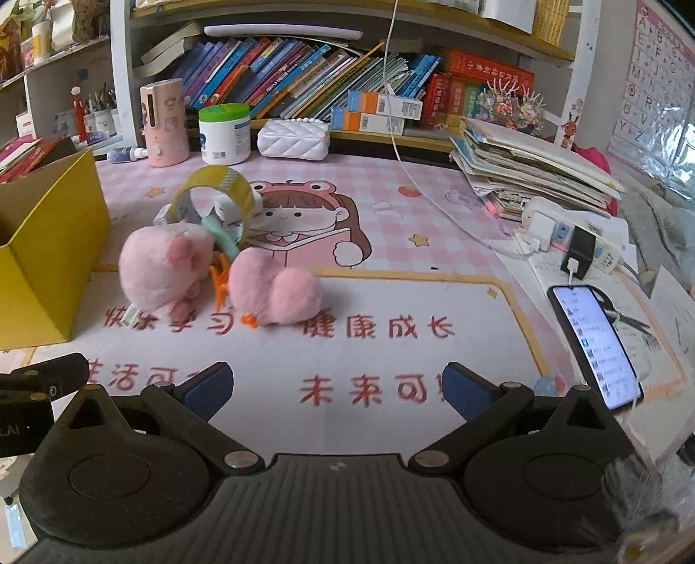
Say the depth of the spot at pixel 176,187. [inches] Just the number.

17.6

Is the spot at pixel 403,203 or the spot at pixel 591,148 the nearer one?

spot at pixel 403,203

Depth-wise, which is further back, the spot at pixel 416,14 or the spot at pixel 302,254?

spot at pixel 416,14

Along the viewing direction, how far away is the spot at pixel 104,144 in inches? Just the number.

24.6

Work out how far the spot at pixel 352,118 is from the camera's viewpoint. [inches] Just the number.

22.1

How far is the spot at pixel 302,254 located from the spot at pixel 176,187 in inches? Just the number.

10.6

